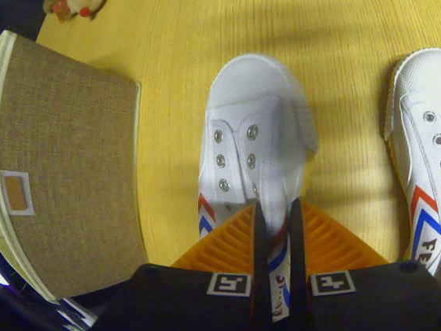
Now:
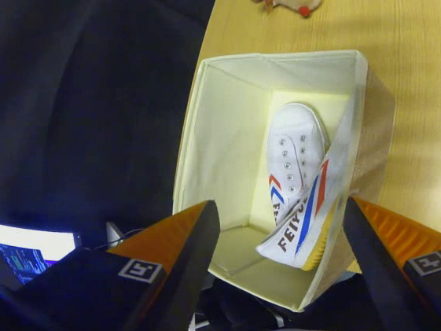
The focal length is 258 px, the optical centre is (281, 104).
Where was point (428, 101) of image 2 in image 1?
[174, 80]
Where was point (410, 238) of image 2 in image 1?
on the gripper
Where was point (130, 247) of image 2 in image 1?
on the gripper
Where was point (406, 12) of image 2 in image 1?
out of view
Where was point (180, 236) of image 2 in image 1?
on the gripper
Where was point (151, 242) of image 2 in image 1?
on the gripper
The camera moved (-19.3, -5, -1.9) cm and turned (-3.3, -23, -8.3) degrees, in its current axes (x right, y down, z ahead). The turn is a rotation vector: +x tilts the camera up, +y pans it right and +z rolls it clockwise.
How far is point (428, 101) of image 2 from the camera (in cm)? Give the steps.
Match in image 1: (174, 80)
Lens distortion: too large to triangulate
Depth ~ 30.3 cm
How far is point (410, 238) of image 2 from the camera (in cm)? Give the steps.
Match in image 1: it moves with the camera, so can't triangulate
Depth ~ 9.1 cm
